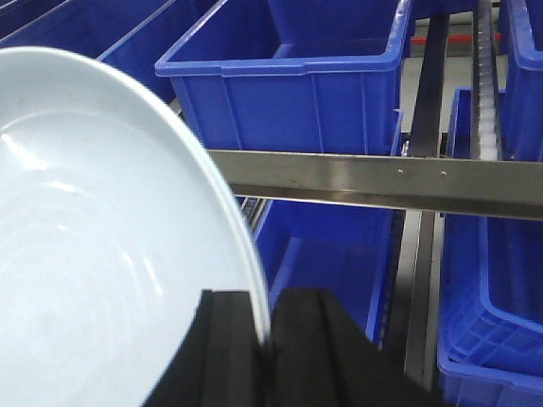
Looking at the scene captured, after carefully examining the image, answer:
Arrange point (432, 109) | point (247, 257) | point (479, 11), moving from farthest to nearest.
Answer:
point (479, 11) > point (432, 109) > point (247, 257)

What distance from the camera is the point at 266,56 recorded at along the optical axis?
1.085 metres

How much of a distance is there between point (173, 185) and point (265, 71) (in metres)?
0.505

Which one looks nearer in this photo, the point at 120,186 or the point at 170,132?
the point at 170,132

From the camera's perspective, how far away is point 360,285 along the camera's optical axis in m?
1.209

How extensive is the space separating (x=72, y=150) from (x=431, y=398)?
137 mm

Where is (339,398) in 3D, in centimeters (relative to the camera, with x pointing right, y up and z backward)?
(1.2, -3.3, -8.1)

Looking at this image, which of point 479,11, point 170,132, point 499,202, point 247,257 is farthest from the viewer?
point 479,11

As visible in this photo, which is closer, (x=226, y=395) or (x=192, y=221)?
(x=226, y=395)

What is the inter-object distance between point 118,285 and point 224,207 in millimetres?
64

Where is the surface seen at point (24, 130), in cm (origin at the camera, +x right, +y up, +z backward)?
(-8.8, 2.6, -16.5)

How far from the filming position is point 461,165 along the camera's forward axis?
0.588m

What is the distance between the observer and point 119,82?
13.7cm

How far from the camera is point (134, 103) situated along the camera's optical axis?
0.460 ft

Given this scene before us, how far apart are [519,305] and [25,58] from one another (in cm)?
100.8

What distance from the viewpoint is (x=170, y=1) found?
3.261ft

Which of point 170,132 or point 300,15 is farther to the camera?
point 300,15

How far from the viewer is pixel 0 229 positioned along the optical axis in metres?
0.172

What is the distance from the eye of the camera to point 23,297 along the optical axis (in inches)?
6.73

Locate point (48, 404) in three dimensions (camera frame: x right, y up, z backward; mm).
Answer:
(-78, -70, -164)

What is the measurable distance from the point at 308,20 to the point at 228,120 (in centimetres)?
45.1

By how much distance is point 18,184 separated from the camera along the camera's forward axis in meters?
0.170
